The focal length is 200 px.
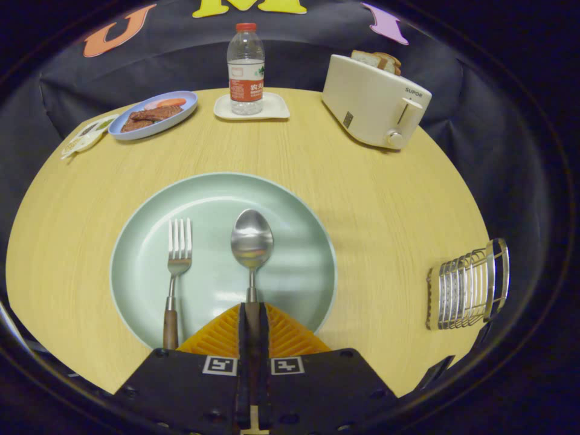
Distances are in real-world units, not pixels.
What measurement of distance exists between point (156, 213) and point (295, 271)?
15.5 centimetres

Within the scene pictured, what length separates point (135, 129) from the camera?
243mm

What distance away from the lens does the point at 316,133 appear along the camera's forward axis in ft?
1.03

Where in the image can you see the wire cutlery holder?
(466,290)

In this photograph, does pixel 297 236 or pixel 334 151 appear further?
pixel 334 151

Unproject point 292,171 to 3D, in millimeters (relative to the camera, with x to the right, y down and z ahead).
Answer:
(5, -69, 251)

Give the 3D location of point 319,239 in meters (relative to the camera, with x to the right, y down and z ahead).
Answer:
(0.028, 0.023, 0.180)

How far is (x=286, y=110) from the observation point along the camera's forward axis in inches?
13.04

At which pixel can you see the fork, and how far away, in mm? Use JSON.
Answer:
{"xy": [177, 266], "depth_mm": 150}

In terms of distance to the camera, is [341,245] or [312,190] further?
[312,190]

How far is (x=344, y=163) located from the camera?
0.912 ft

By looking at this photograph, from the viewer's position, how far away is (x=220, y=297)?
14.8 centimetres

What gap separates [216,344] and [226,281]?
0.275 feet

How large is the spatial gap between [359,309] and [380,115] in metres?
0.30

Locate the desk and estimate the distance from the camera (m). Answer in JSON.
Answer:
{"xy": [377, 199], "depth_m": 0.248}

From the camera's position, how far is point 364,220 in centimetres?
22.3

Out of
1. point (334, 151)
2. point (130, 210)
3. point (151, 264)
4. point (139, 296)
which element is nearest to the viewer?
point (139, 296)

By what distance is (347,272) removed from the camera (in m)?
0.18

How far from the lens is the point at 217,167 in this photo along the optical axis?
0.782 ft

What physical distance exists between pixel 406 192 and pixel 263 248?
0.817 ft

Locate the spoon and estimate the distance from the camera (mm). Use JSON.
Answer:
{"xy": [252, 247], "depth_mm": 166}

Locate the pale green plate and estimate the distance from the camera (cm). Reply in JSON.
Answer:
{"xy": [300, 205], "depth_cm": 19.2}
